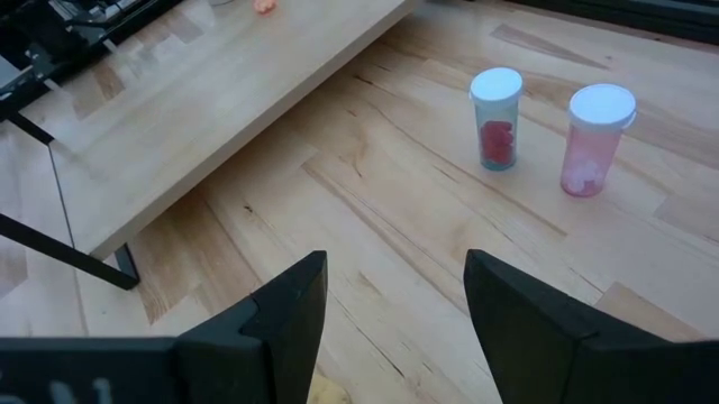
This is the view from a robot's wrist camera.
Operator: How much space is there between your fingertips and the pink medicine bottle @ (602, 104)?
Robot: Estimated at 13.5 centimetres.
